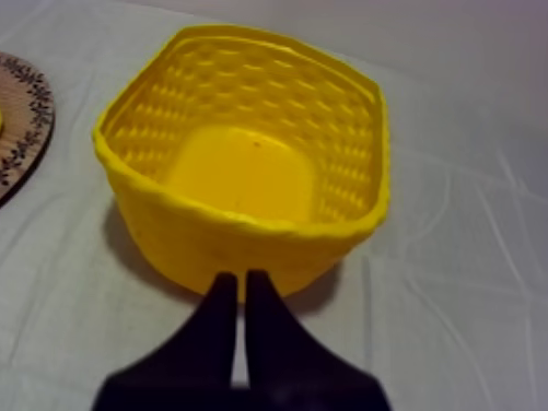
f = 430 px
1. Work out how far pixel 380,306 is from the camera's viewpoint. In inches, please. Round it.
13 inches.
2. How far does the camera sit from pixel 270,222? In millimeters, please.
212 millimeters.
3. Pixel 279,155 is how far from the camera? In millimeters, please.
401 millimeters.
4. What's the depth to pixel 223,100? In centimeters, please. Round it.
39 centimeters.
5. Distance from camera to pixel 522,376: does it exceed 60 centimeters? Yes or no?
No.
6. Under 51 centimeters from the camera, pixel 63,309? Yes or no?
Yes.
